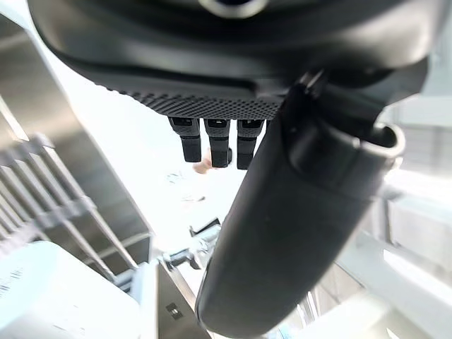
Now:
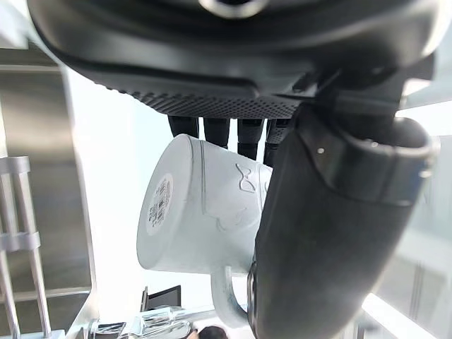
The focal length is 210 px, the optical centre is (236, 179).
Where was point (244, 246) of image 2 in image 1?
hidden
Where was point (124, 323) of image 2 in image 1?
[188, 249]
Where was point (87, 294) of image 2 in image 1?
[148, 236]
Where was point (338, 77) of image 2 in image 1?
on the gripper
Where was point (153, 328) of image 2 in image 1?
[211, 245]
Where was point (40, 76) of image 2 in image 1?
[13, 57]
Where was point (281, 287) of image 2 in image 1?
on the gripper
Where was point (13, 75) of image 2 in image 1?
out of view
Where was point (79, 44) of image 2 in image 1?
on the gripper
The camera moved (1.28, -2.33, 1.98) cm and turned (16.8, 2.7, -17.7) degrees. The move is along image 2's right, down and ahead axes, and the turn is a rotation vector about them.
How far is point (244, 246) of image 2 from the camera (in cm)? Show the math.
In image 1: hidden, so can't triangulate
Depth: about 9.0 cm
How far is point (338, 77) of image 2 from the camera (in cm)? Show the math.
In image 1: it moves with the camera, so can't triangulate
Depth: about 4.6 cm
